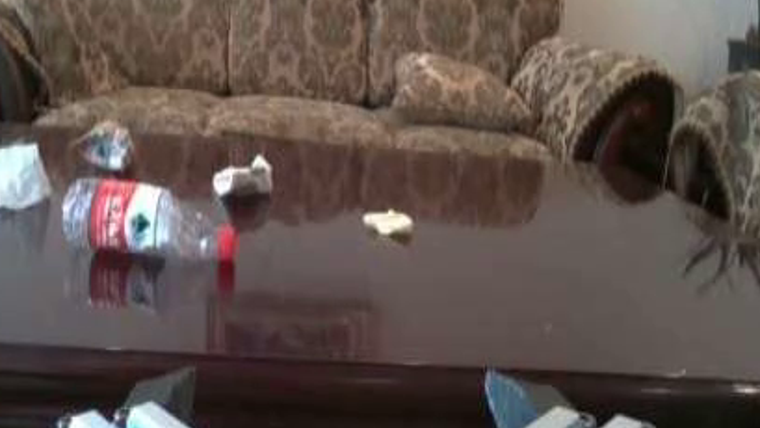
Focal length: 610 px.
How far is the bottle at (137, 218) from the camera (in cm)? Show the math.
Actual size ≈ 21.4 cm
Edges: (64, 209), (235, 230)
Size in pixels = sqrt((235 - 64)^2 + (230 - 209)^2) = 172 px
Depth = focal length * actual size / size in pixels = 610 * 21.4 / 172 = 75.9 cm
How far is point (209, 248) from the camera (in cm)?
78.0
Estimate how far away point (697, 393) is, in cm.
63.3
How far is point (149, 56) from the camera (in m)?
2.27
